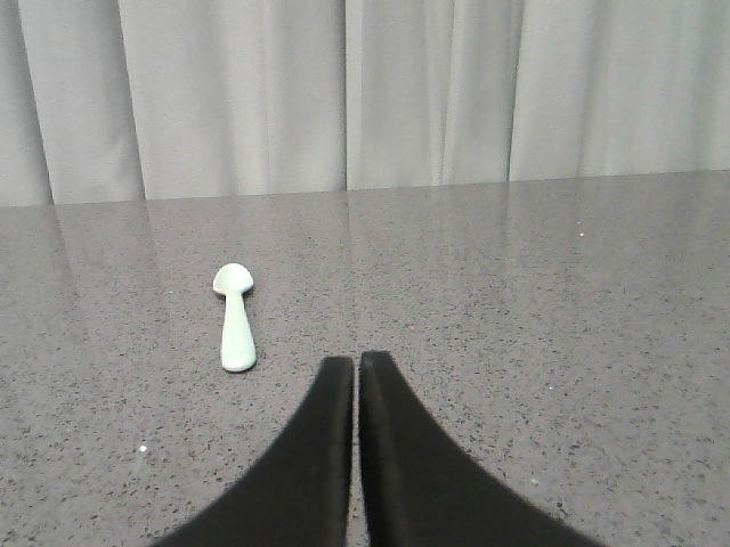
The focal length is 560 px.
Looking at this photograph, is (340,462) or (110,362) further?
(110,362)

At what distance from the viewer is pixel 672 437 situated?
28.7 cm

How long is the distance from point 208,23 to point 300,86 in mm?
135

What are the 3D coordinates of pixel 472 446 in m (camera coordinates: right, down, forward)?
(0.060, 0.099, 0.285)

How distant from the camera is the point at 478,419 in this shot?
30.5cm

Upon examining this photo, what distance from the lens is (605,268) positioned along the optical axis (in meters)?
0.491

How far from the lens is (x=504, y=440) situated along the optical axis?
0.947ft

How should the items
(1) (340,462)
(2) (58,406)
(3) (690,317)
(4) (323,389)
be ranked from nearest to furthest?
(1) (340,462) < (4) (323,389) < (2) (58,406) < (3) (690,317)

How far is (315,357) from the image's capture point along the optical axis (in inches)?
14.55

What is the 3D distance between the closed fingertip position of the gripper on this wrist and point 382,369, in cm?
1.6

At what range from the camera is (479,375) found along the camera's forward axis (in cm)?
34.4

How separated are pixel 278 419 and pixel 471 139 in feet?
1.852

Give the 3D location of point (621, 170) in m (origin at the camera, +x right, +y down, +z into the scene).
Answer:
(0.383, -0.113, 0.816)

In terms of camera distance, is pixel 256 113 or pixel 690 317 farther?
pixel 256 113

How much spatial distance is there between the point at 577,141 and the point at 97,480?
2.359 ft

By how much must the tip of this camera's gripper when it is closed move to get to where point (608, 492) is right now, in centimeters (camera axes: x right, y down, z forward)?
(11.3, 7.8, 13.3)

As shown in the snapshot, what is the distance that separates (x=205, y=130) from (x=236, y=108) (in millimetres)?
50

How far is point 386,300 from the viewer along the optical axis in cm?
44.6

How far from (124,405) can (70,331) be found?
121 millimetres

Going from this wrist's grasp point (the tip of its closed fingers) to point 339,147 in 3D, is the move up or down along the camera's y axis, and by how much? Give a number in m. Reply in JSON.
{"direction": "up", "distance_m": 0.169}

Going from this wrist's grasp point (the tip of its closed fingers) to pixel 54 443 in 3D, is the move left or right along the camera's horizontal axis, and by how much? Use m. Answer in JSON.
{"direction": "left", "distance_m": 0.157}

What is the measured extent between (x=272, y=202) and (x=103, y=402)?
0.433m

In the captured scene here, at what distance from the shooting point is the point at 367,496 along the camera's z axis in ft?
0.339

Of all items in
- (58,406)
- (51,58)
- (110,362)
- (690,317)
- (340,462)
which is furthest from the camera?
(51,58)

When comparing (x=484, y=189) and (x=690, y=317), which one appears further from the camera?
(x=484, y=189)

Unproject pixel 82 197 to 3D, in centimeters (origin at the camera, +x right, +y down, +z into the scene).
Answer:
(-36.0, -6.9, 75.7)

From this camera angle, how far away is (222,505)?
67 mm
